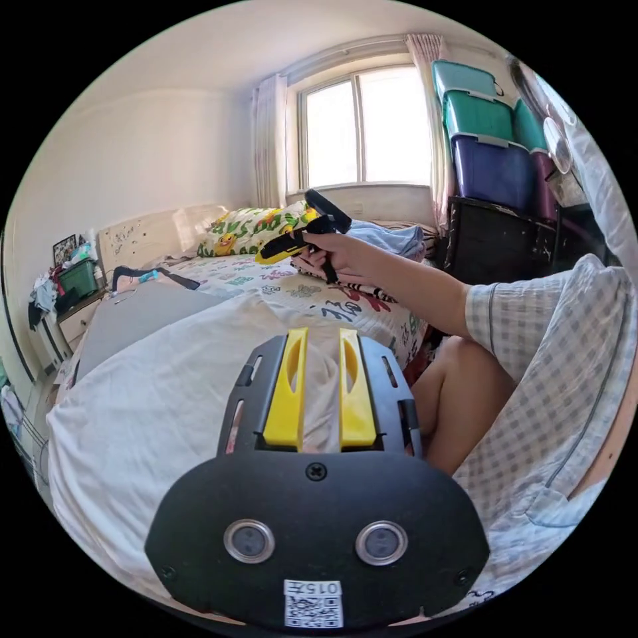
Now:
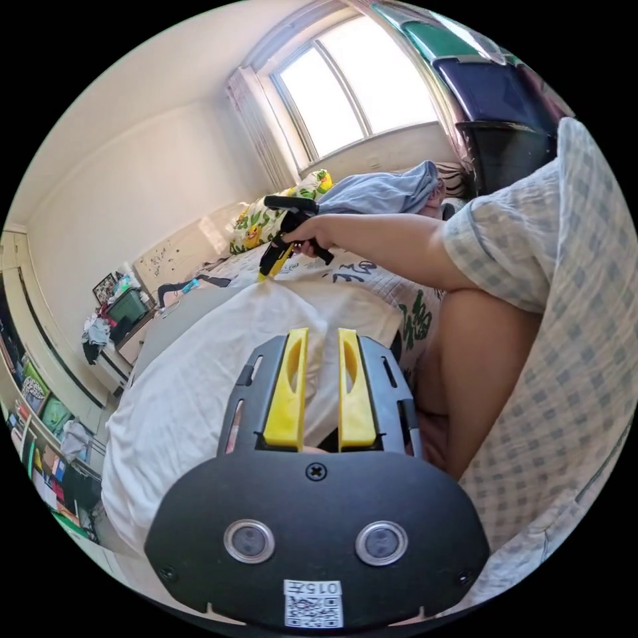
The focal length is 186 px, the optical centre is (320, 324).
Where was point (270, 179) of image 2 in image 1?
[256, 194]
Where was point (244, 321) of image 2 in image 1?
[240, 338]
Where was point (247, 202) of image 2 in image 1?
[227, 208]
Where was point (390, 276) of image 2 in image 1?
[374, 321]
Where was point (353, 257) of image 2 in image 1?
[341, 295]
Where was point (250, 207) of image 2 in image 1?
[230, 214]
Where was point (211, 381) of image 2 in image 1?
[205, 400]
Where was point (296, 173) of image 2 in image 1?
[284, 195]
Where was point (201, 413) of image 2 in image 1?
[195, 436]
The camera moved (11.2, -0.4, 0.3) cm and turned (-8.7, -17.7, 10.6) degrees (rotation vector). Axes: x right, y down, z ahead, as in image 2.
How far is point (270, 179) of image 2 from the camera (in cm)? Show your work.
Match in image 1: (256, 194)
Lens distortion: too large to triangulate
Depth by eye ≈ 233.6 cm
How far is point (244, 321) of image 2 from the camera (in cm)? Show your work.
Match in image 1: (240, 338)
Lens distortion: small
Corrected for the turn = (240, 338) rotated by (8.7, 17.7, -10.6) degrees = (303, 318)
Shift in x = 303 - 244 = 59 px
Pixels from centre = 303 - 320 = -17 px
Depth = (focal length × move right - pixels from centre × move ahead) / shift = (186 × 11.2 - (-17) × 0.3) / 59 = (2083.2 - (-5.1)) / 59 = 2088.3 / 59 = 35.4 cm
